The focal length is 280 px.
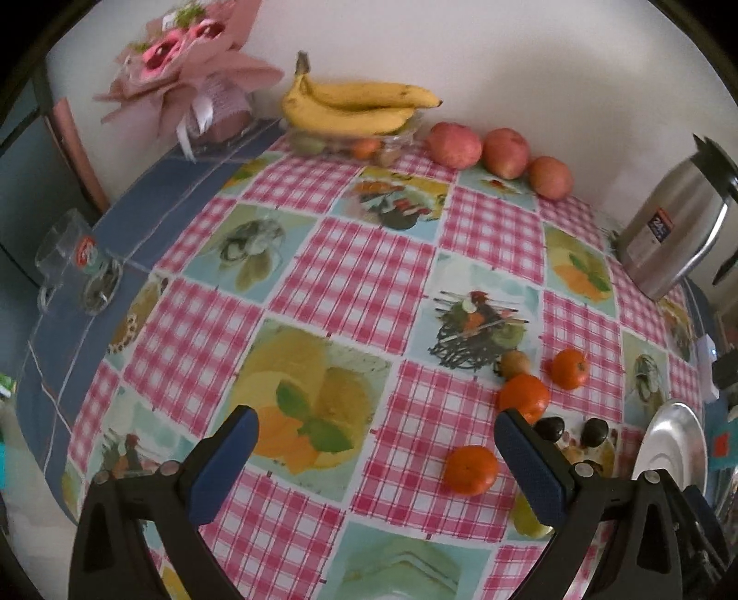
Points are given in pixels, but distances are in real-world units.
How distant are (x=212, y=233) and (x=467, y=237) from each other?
285mm

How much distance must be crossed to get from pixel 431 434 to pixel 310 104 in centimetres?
41.0

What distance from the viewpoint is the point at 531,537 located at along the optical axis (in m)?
0.138

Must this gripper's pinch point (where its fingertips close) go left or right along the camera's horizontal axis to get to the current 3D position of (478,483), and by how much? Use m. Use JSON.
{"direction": "right", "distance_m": 0.067}

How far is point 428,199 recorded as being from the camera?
30.5 cm

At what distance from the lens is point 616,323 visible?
0.808ft

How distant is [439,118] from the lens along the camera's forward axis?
13.80 inches

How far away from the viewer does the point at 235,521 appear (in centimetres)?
15.2

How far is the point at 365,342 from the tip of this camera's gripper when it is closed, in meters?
0.097

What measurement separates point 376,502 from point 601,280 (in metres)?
0.352

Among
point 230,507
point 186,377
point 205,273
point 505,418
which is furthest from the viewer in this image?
point 205,273

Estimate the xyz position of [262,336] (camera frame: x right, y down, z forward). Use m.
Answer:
(-0.093, 0.009, 0.223)

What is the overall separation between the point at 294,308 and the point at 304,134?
0.249 metres

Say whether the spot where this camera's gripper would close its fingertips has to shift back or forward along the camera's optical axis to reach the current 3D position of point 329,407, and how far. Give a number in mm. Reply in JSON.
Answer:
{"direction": "forward", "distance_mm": 70}

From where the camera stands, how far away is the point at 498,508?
0.167 meters

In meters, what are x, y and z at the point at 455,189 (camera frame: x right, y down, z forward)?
(0.103, -0.170, 0.318)

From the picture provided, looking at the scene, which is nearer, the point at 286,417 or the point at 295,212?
the point at 286,417

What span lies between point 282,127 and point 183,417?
0.366 meters

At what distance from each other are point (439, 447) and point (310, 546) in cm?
12.0

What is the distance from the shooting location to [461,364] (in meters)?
0.220

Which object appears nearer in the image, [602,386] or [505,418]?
[505,418]

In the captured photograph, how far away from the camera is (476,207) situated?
12.00 inches

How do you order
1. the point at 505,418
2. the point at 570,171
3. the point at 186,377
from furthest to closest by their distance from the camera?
the point at 570,171, the point at 186,377, the point at 505,418

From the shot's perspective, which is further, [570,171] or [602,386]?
[570,171]

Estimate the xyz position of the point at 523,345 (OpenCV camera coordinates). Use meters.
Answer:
(0.134, 0.019, 0.230)

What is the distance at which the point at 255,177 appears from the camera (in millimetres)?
320

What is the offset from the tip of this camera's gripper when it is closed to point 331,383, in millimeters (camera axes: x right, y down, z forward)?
(-32, 9, 78)
